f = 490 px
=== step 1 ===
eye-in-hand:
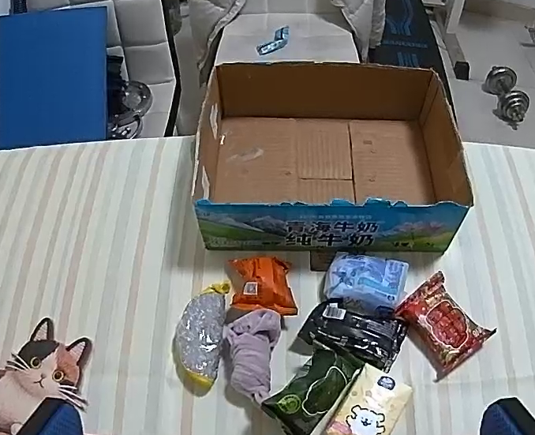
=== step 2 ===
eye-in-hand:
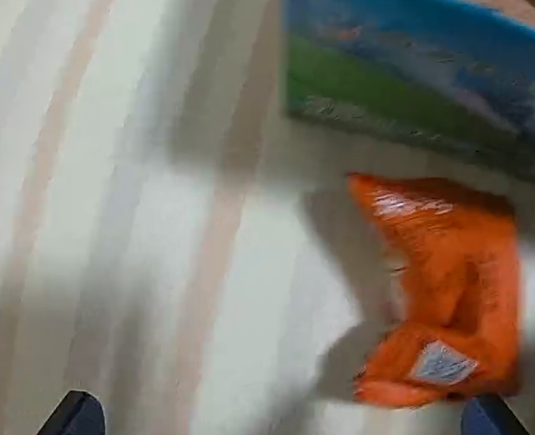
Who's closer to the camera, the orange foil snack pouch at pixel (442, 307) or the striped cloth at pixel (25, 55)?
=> orange foil snack pouch
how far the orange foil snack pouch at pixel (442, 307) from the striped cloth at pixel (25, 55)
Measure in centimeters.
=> 20.8
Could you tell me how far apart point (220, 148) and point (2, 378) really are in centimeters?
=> 13.8
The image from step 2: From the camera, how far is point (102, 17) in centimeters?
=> 20.2
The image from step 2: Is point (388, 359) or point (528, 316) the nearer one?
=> point (388, 359)
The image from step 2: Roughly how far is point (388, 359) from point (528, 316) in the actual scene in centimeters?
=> 8.0
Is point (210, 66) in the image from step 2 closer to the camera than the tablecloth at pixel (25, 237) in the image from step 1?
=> yes
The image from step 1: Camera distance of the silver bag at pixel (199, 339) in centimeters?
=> 53.4
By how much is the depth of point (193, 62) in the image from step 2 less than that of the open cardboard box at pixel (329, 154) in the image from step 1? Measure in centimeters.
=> 51.9
